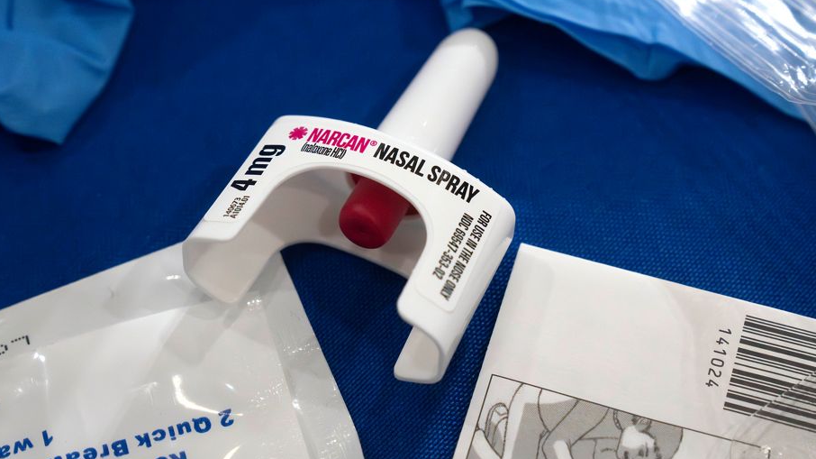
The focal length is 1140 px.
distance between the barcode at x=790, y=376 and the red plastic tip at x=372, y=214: 7 cm
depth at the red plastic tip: 17 cm
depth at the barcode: 18 cm
